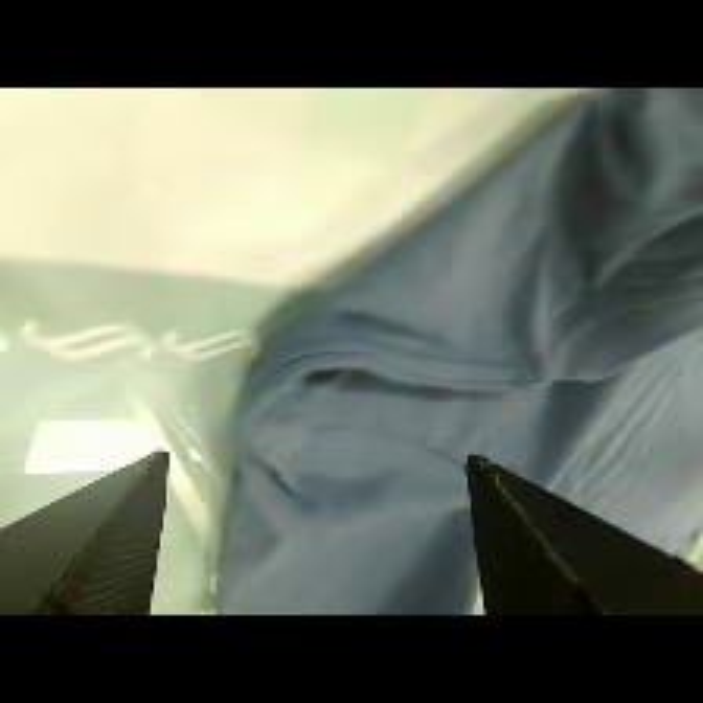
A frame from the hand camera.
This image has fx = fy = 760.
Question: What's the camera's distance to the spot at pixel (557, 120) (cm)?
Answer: I'd estimate 25.3 cm.

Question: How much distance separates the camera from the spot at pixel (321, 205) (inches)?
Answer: Estimated at 8.2 in.

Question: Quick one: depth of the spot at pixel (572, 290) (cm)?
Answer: That's 31.8 cm.

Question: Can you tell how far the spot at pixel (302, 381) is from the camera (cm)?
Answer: Roughly 23.9 cm from the viewpoint.

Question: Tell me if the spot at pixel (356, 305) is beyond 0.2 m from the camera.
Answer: yes

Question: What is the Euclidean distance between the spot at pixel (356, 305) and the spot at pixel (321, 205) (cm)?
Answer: I get 4.1 cm.

